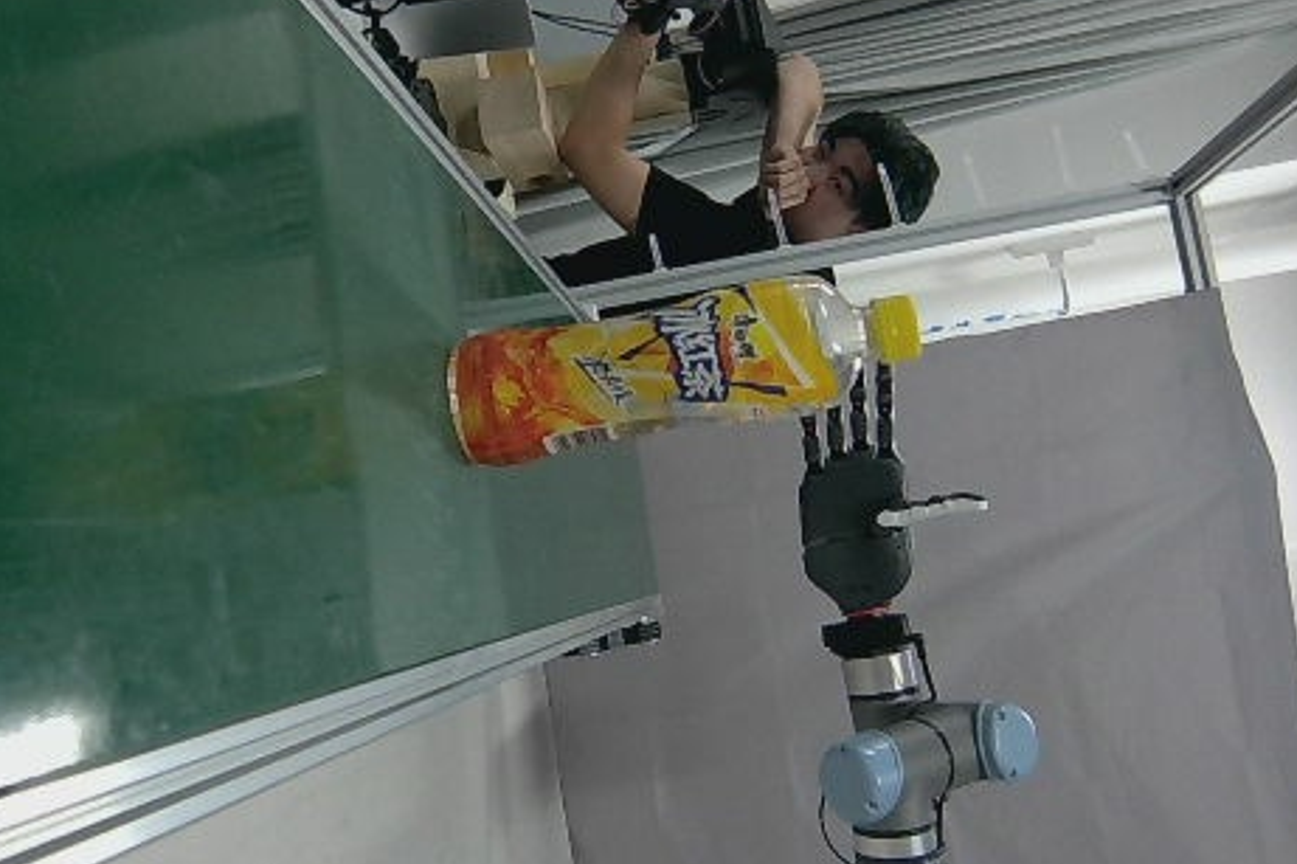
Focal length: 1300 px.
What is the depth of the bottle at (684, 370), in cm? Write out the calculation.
True size ≈ 5.8 cm
Edges: (673, 304), (693, 418)
Size in pixels = √((693 − 673)² + (418 − 304)²) = 116 px
Depth = focal length × true size ÷ size in pixels = 1300 × 5.8 ÷ 116 = 65.0 cm
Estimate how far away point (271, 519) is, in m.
0.37
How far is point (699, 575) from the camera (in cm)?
167.7
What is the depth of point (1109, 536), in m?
1.57
